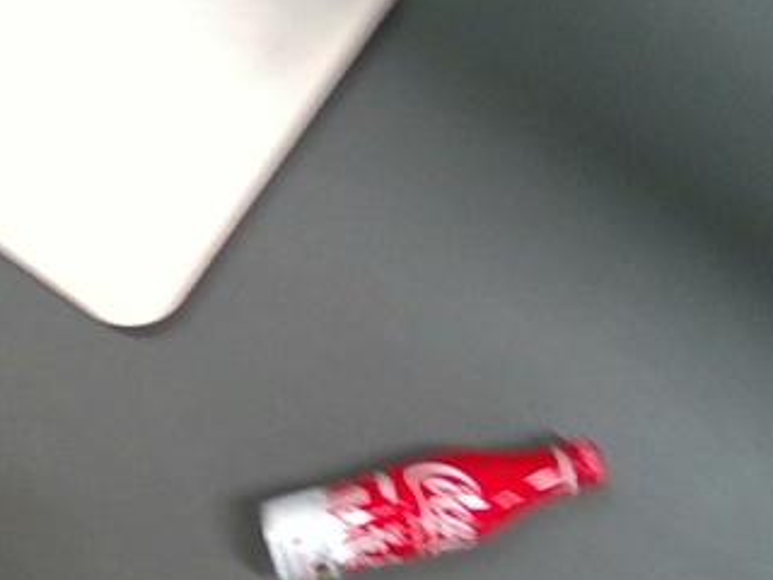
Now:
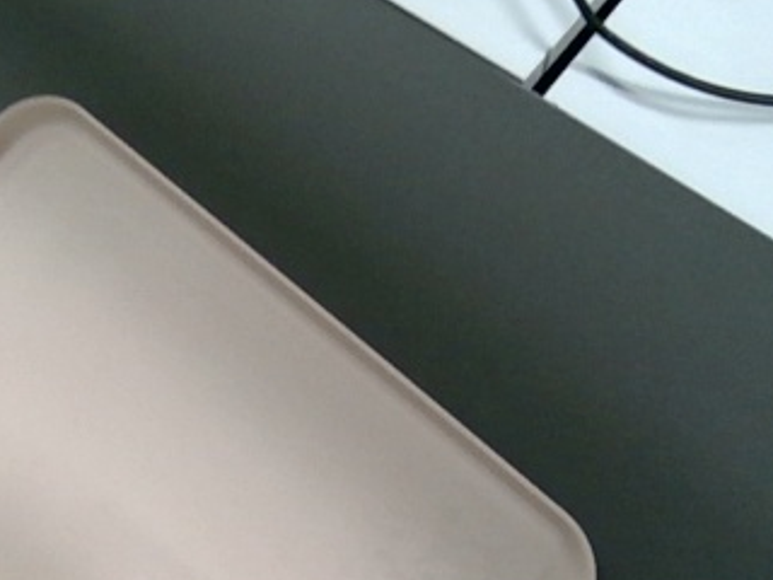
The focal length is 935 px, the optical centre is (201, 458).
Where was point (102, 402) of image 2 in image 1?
out of view
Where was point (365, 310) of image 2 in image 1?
out of view
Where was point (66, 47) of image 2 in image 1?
out of view
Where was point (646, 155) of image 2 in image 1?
out of view
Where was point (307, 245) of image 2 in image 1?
out of view
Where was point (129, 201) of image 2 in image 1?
out of view
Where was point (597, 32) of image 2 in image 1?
out of view
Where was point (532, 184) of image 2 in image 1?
out of view
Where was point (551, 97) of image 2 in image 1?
out of view
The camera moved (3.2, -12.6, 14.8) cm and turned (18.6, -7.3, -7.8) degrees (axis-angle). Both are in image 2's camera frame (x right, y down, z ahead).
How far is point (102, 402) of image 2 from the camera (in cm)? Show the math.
In image 1: out of view, so can't triangulate
Depth by eye ≈ 45.6 cm
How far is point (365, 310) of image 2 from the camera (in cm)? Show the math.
In image 1: out of view, so can't triangulate
Depth by eye ≈ 44.0 cm
